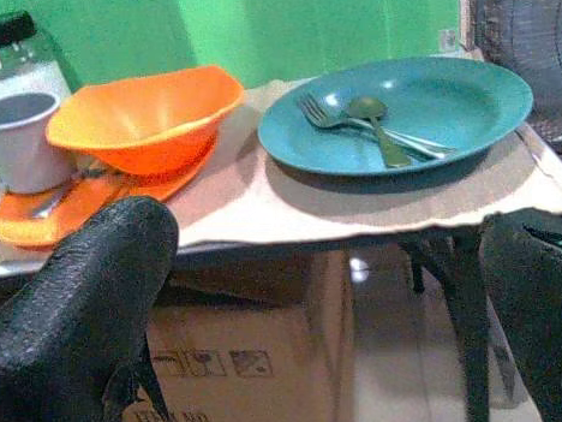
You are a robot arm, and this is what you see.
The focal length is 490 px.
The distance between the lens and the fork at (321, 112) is 46.2 cm.
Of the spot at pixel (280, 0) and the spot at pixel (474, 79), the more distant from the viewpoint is the spot at pixel (280, 0).
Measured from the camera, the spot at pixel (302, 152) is 41.2 cm away.
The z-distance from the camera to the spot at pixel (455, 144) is 36.9 cm.
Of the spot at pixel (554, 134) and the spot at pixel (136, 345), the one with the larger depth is the spot at pixel (554, 134).
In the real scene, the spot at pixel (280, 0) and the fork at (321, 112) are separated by 17.3 cm, point to point.
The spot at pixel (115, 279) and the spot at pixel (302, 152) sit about 34.6 cm from each other.
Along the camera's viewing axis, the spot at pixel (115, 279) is 7.4 cm out.
